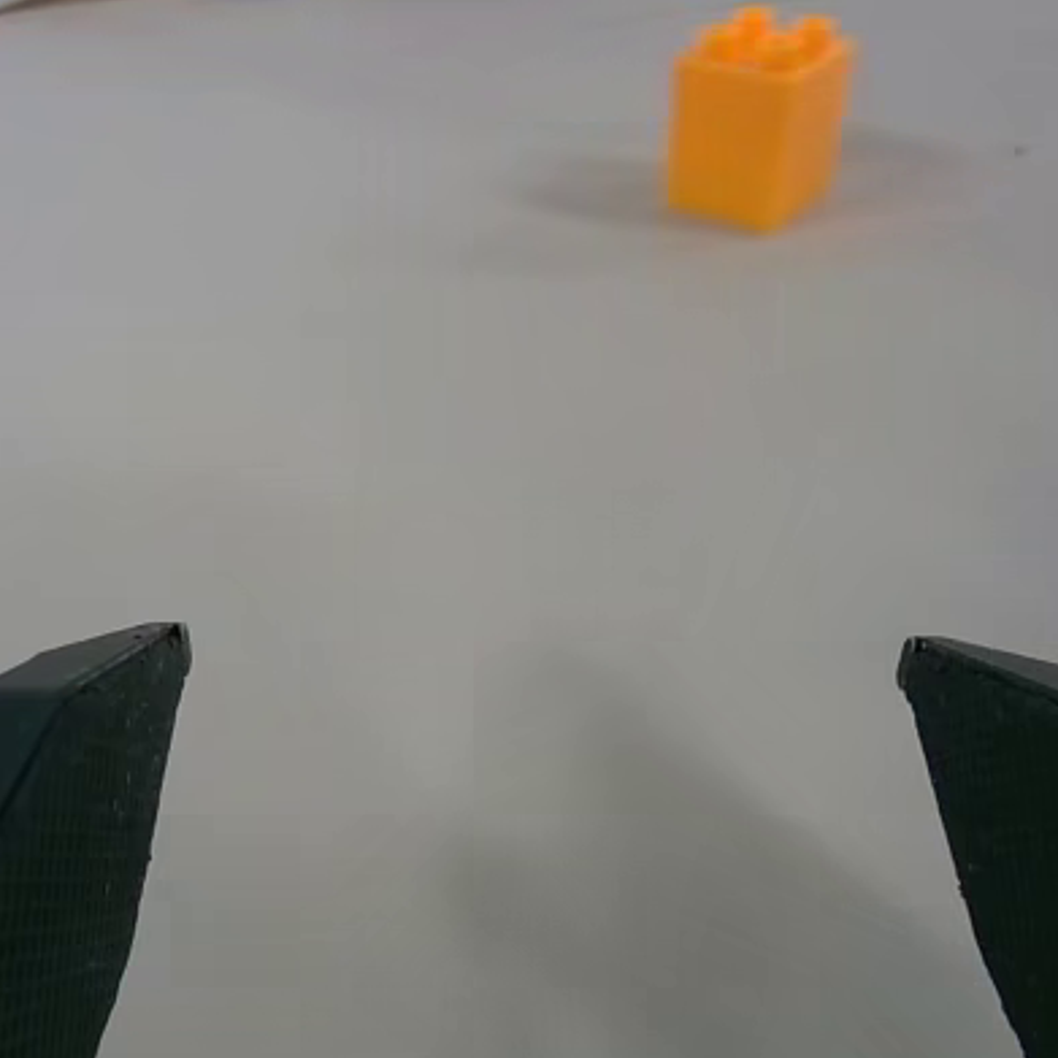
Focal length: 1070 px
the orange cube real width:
4.0 centimeters
